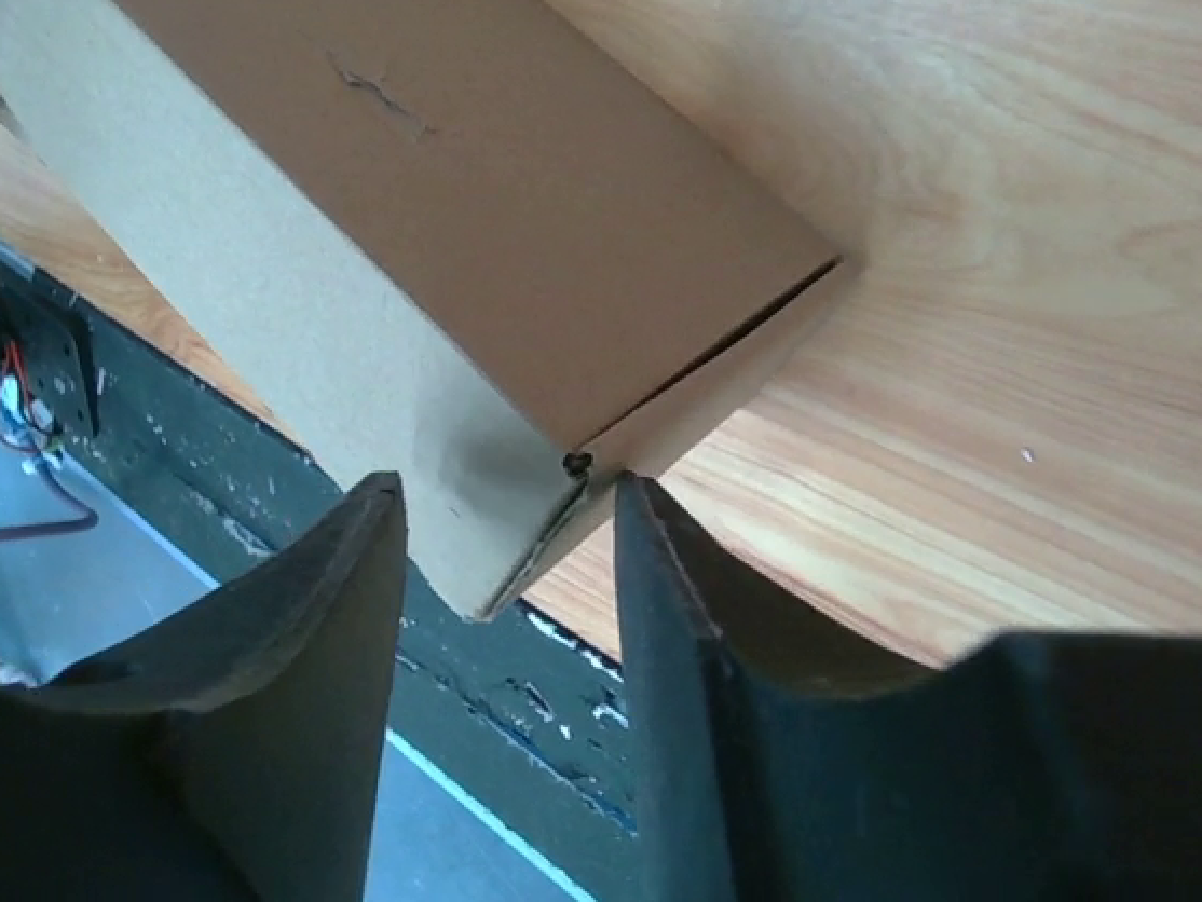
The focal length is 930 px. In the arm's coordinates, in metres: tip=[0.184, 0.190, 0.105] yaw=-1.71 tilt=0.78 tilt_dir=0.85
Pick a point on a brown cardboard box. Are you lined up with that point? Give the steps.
Brown cardboard box: pixel (493, 277)
Spot straight below the gripper: (481, 483)
Error right in the image ~ -0.010 m
Error up in the image ~ 0.029 m
Image right, in the arm's axes = (cos(yaw), sin(yaw)) = (cos(-1.71), sin(-1.71)) = (-0.139, -0.990)
Image up, in the arm's axes = (-sin(yaw), cos(yaw)) = (0.990, -0.139)
Move = error right * image right + error up * image up = -0.010 * (-0.139, -0.990) + 0.029 * (0.990, -0.139) = (0.030, 0.006) m
Goal = tip + move = (0.184, 0.190) + (0.030, 0.006) = (0.214, 0.196) m
Distance to move = sqrt(0.030**2 + 0.006**2) = 0.031 m
Lined up (within 0.02 m)? 0.031 >= 0.02, so no
